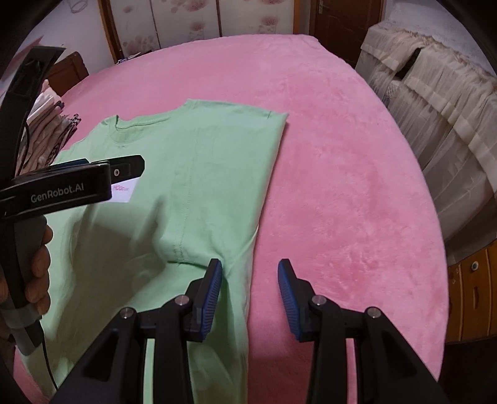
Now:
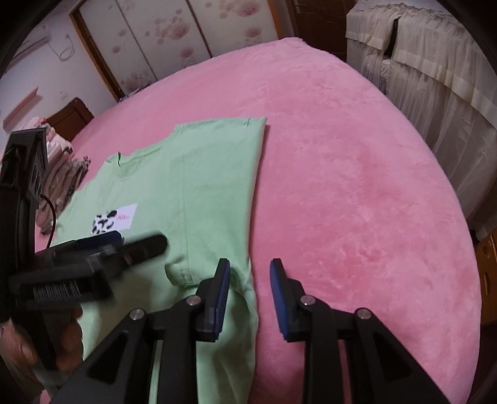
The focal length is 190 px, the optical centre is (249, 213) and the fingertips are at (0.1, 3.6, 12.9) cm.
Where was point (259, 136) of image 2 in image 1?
[278, 131]
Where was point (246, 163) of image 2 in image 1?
[262, 154]
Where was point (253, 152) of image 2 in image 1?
[271, 145]
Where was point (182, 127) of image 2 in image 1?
[195, 102]
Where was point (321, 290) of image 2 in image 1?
[331, 289]
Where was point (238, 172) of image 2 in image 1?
[254, 161]
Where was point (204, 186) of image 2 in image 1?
[216, 168]
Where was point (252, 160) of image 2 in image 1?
[269, 152]
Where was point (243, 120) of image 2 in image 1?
[263, 110]
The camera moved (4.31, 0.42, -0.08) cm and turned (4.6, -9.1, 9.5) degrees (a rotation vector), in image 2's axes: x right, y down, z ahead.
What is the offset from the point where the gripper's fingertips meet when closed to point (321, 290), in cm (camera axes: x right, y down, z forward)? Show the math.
Match in image 1: (331, 289)
Lens distortion: too large to triangulate
Depth ~ 11.2 cm
Right of the camera ~ 4.8 cm
Down from the camera ~ 5.1 cm
Offset = (right, down, depth) - fingertips = (4.8, 5.1, 11.2) - (0.1, 3.6, 12.9) = (4.7, 1.5, -1.7) cm
Would the fingertips close on that exact spot? maybe
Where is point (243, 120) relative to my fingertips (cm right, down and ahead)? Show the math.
Match in image 1: (263, 110)
Lens distortion: large, but it mostly cancels out here
Corrected for the turn = (263, 110) rotated by (-4.6, 9.1, -9.5) degrees = (277, 124)
Disparity in x = 277 - 243 = 34 px
Pixels from centre = 277 - 249 = 28 px
Depth = (focal length * move right - pixels from centre * move ahead) / disparity = (190 * 4.31 - 28 * (-0.08)) / 34 = (818.9 - (-2.24)) / 34 = 821.14 / 34 = 24.2 cm
Right of the camera ~ -0.9 cm
Down from the camera ~ -13.2 cm
Offset = (right, down, depth) - fingertips = (-0.9, -13.2, 24.2) - (0.1, 3.6, 12.9) = (-1.0, -16.8, 11.3) cm
Would the fingertips close on that exact spot? no
